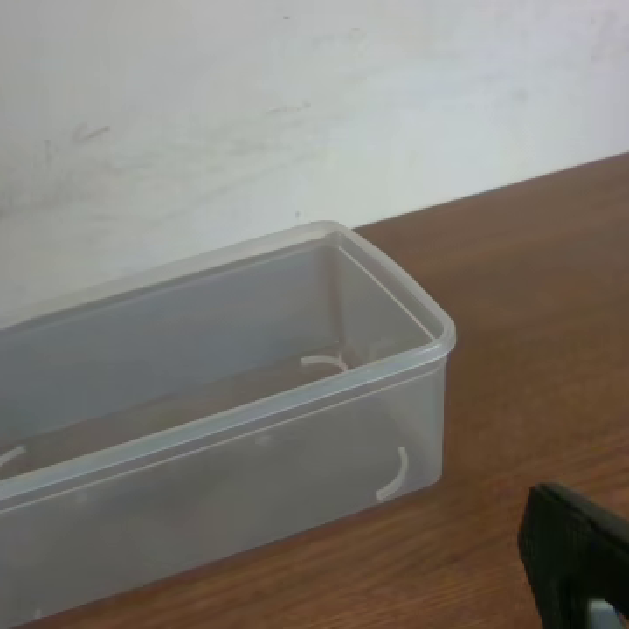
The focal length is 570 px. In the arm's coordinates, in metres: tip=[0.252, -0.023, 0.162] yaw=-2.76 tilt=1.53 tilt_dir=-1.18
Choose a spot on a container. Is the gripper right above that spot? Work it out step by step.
Container: at (175, 444)
Going straight down, the gripper lands: below the image
Error right in the image ≈ -0.053 m
Error up in the image ≈ 0.118 m
Image right, in the arm's axes = (cos(yaw), sin(yaw)) = (cos(-2.76), sin(-2.76)) = (-0.928, -0.372)
Image up, in the arm's axes = (-sin(yaw), cos(yaw)) = (0.372, -0.928)
Move = error right × image right + error up × image up = -0.053 × (-0.928, -0.372) + 0.118 × (0.372, -0.928) = (0.093, -0.090) m
Goal = tip + move = (0.252, -0.023) + (0.093, -0.090) = (0.345, -0.113) m
Length of the move = √(0.093² + (-0.090)²) = 0.129 m
Lined up (within 0.02 m)? 0.129 ≥ 0.02, so no
